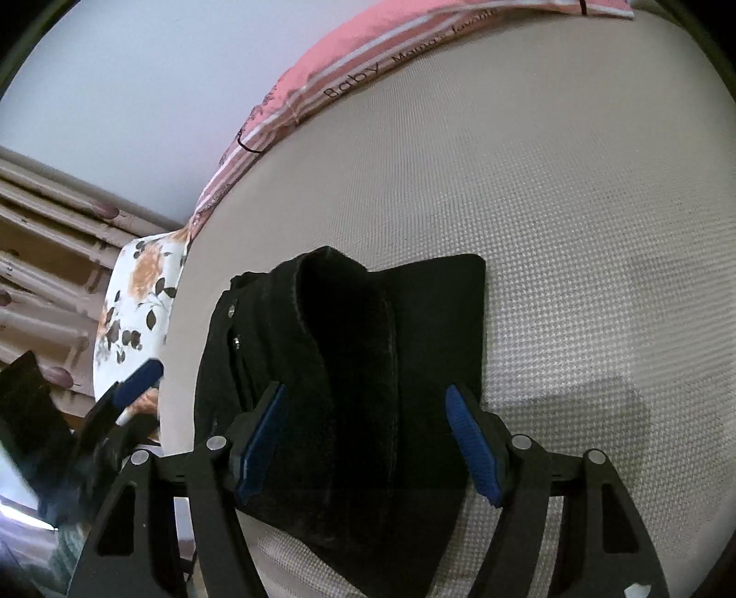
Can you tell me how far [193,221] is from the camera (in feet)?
2.07

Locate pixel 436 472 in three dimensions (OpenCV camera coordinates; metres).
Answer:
(0.033, 0.077, 0.117)

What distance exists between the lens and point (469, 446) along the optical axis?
8.3 cm

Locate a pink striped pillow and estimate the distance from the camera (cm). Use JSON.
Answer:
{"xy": [368, 69], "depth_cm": 27.2}

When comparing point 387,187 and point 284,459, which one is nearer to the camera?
point 284,459

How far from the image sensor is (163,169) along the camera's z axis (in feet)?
2.20

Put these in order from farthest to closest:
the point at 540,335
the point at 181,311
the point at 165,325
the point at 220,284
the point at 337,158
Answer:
the point at 165,325, the point at 181,311, the point at 220,284, the point at 337,158, the point at 540,335

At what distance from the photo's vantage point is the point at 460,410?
0.10 meters

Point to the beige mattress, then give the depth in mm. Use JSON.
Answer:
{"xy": [575, 230], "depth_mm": 113}

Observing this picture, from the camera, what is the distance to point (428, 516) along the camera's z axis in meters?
0.11

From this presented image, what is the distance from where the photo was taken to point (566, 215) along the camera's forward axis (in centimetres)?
11.8

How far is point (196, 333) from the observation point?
42.1cm

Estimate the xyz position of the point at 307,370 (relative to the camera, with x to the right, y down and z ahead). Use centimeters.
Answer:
(-3.0, 3.0, 13.7)

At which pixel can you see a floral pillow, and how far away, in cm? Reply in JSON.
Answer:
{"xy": [134, 308], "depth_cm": 60.9}

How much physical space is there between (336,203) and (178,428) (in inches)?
18.01

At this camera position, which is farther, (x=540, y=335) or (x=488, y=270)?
(x=488, y=270)

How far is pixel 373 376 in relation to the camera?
14.4cm

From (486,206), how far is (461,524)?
175 mm

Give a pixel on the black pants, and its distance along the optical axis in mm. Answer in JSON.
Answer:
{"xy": [350, 382], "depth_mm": 142}
